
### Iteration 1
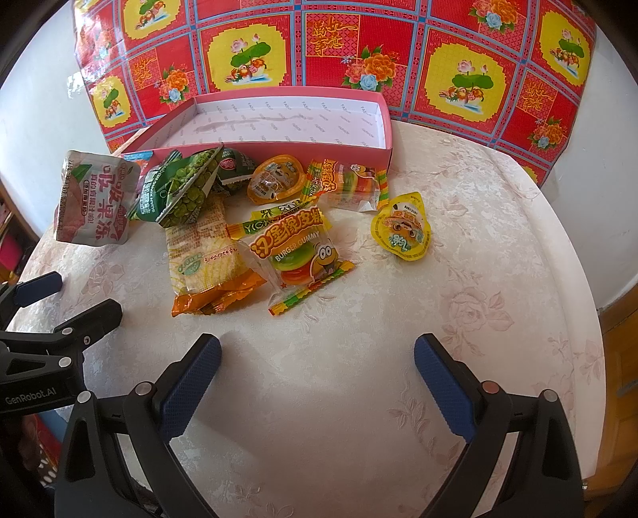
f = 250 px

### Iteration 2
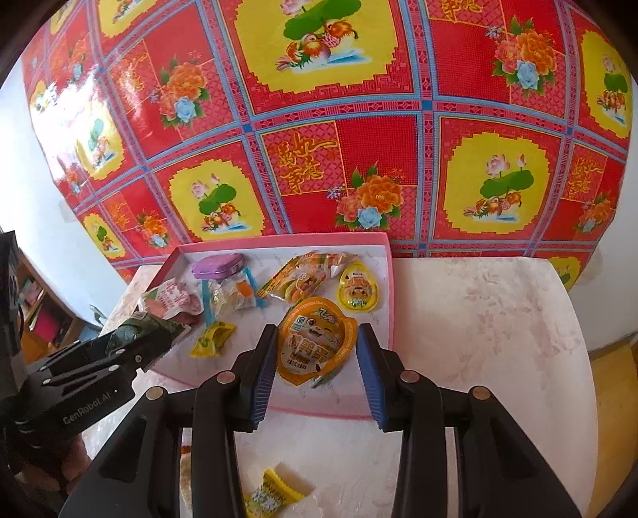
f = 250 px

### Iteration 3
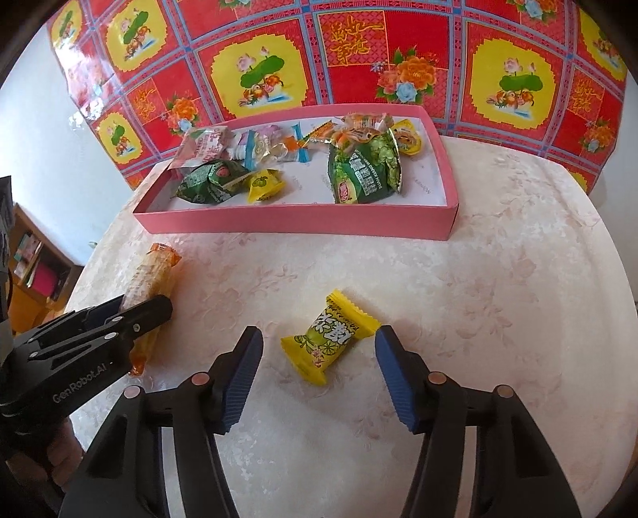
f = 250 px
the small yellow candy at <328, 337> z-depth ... 11.2 centimeters
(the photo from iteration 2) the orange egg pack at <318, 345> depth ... 11.2 centimeters
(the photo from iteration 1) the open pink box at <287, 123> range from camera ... 25.1 centimeters
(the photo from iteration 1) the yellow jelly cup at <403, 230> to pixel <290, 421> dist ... 11.6 centimeters
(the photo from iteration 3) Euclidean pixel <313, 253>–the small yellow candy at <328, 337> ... 6.7 centimeters
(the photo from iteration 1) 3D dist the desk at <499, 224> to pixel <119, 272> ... 30.2 centimeters
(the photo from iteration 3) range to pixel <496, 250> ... 14.1 centimeters
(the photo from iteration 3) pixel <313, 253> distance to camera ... 16.4 centimeters
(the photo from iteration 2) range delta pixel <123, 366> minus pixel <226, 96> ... -5.6 centimeters
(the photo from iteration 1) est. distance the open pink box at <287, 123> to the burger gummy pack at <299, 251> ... 21.0 centimeters
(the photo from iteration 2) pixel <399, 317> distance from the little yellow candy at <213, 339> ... 16.9 centimeters
